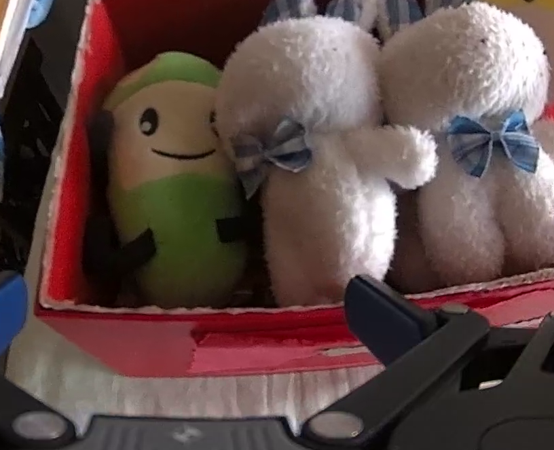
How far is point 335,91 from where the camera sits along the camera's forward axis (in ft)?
0.610

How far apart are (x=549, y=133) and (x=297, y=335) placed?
0.141 m

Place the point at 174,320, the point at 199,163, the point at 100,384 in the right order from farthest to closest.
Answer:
the point at 100,384, the point at 199,163, the point at 174,320

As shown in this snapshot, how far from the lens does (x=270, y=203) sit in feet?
0.678

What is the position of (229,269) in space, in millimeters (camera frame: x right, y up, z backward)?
(-20, -20, -223)

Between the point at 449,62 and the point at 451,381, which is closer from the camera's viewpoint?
the point at 451,381

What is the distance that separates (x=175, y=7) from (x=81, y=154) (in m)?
0.110

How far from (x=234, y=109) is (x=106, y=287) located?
0.101 m

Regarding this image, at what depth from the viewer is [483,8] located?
7.19 inches

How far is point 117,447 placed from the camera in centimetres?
5.7

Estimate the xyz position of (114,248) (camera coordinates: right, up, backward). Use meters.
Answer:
(-0.073, -0.012, -0.221)

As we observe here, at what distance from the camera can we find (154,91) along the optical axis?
0.737 ft

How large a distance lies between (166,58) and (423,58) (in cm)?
12.5

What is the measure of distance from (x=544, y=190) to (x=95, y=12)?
0.236 m

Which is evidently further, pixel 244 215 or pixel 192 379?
pixel 192 379

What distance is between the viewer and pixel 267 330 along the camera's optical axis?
0.174 m

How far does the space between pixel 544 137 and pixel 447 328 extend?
15.1 centimetres

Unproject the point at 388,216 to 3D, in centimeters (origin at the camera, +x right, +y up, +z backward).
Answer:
(4.1, 0.2, -18.4)

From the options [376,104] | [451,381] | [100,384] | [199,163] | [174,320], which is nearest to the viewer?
[451,381]

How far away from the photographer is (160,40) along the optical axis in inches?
11.20

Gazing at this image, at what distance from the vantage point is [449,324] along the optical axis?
3.77 inches

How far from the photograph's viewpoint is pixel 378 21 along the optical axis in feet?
0.799

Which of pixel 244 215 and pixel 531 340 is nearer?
pixel 531 340
